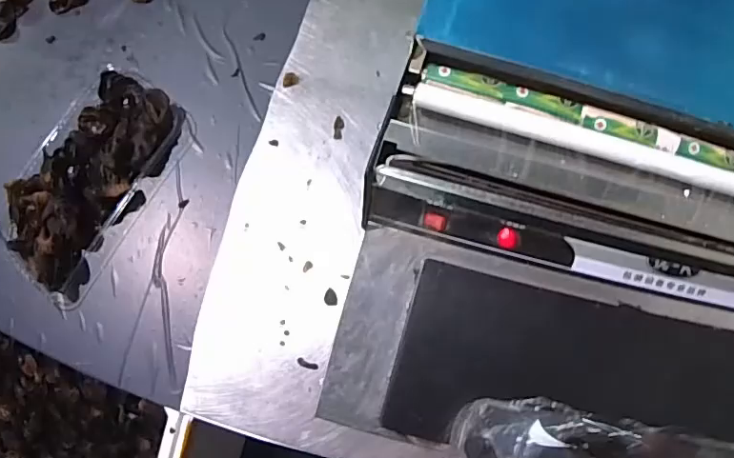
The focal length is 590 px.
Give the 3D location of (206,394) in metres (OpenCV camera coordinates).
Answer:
(-0.150, 0.152, 0.510)

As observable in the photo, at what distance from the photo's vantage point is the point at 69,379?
0.875 meters

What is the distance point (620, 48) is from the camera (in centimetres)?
38.6

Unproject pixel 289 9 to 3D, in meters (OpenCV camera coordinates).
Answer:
(-0.090, -0.233, 0.602)

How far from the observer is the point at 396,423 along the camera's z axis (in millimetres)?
397

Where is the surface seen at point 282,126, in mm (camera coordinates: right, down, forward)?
(-85, -98, 570)

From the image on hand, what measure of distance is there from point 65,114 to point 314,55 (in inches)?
11.17

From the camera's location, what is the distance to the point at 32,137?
1.909 feet

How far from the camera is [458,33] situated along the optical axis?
39.5cm

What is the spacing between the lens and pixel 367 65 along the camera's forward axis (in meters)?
0.579

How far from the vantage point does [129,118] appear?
547mm

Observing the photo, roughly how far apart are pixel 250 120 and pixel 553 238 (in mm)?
324

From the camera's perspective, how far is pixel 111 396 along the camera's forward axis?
0.897m

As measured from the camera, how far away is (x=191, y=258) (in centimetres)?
53.8
